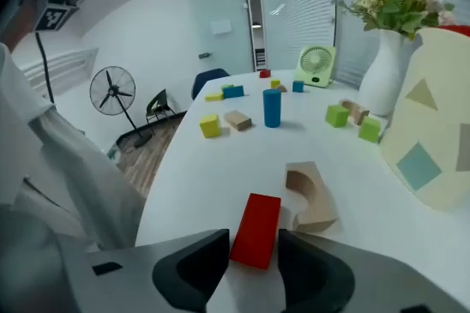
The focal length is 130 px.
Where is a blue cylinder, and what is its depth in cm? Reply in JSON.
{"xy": [272, 107], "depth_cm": 19.8}
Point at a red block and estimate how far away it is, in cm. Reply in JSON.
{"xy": [256, 229], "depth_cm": 9.8}
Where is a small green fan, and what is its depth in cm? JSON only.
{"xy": [313, 66], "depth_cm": 37.4}
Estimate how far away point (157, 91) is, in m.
1.896
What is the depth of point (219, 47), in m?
1.637
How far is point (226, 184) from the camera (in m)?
0.150
